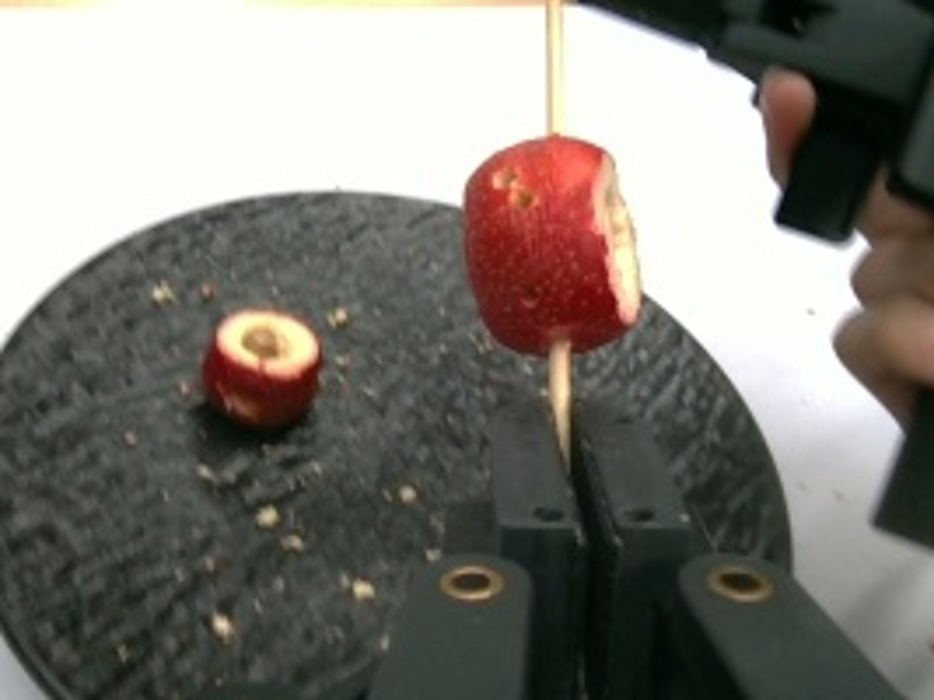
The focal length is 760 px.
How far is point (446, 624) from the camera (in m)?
0.06
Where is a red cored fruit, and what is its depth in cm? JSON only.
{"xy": [550, 246], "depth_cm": 8.6}
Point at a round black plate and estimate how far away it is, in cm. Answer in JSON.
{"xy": [110, 509], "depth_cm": 17.0}
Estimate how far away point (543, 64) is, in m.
0.44
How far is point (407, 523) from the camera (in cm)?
19.4
